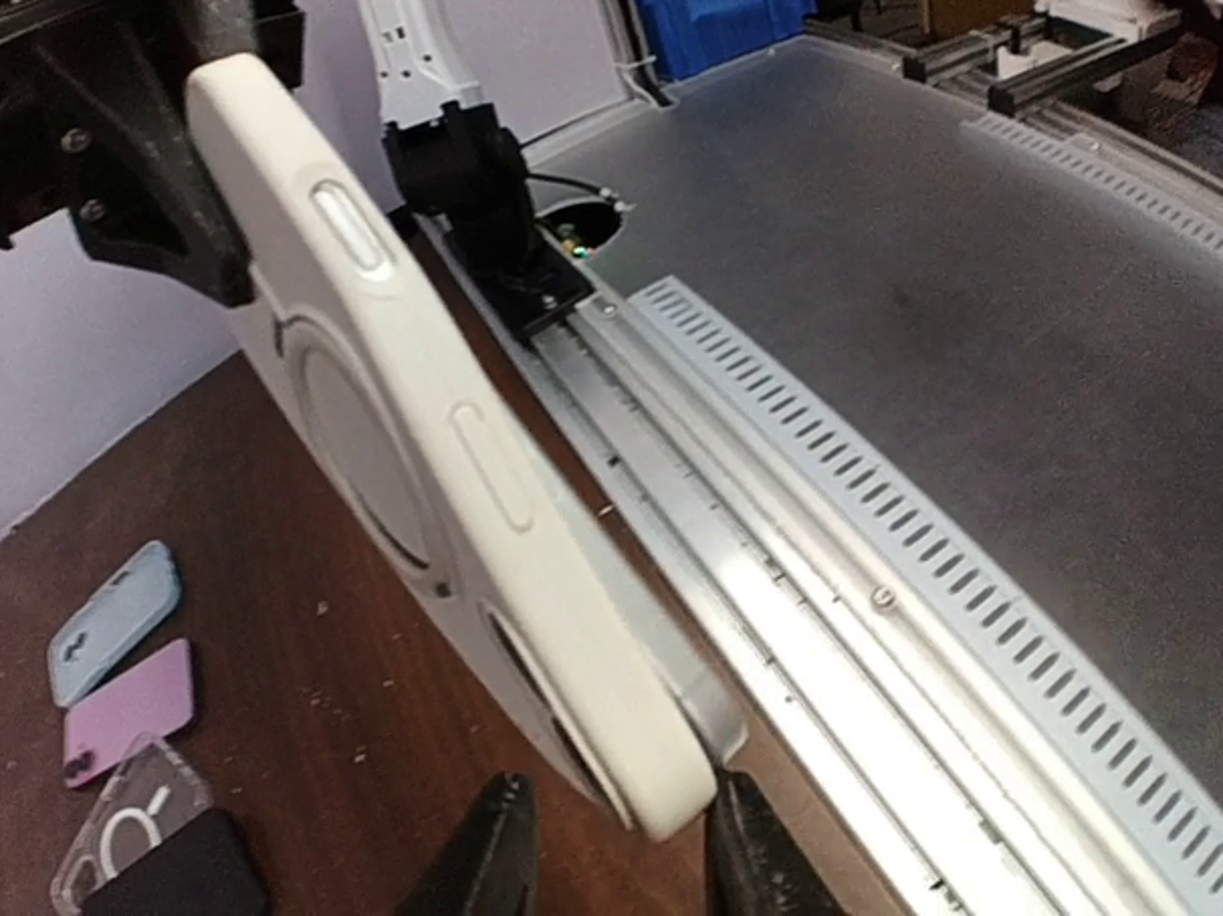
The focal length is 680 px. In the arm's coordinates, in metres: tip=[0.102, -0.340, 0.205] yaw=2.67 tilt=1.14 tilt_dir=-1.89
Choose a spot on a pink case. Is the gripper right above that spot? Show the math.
Pink case: pixel (146, 699)
Going straight down, the gripper lands at: (618, 804)
Gap right in the image ≈ -0.390 m
Gap up in the image ≈ 0.083 m
Image right, in the arm's axes = (cos(yaw), sin(yaw)) = (cos(2.67), sin(2.67)) = (-0.891, 0.454)
Image up, in the arm's axes = (-sin(yaw), cos(yaw)) = (-0.454, -0.891)
Move = gap right × image right + gap up × image up = -0.390 × (-0.891, 0.454) + 0.083 × (-0.454, -0.891) = (0.310, -0.251) m
Target = tip + move = (0.102, -0.340) + (0.310, -0.251) = (0.412, -0.591) m
Length of the move = √(0.310² + (-0.251)²) = 0.399 m
Lined up (within 0.02 m)? 0.399 ≥ 0.02, so no
